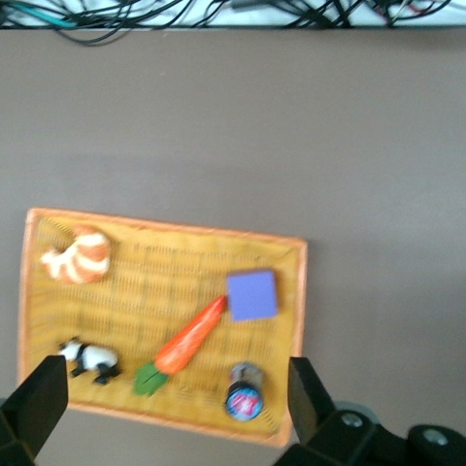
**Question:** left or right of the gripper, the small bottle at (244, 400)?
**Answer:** right

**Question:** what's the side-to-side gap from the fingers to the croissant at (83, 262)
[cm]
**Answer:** left: 16.1

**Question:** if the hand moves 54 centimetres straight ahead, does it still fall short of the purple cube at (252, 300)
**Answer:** No

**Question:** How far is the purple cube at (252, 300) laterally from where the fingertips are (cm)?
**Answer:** right: 7.9

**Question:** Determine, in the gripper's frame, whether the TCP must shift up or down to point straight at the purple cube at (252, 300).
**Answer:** down

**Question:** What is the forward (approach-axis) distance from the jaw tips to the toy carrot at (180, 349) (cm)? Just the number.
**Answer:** 36.7

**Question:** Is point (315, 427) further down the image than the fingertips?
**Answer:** Yes

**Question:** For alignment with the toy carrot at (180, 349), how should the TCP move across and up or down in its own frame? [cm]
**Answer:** left: 2.1 / down: 13.3

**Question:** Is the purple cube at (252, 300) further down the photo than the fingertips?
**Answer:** No

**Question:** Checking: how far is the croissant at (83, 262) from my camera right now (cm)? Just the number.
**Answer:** 54.4

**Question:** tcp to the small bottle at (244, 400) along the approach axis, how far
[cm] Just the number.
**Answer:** 30.8

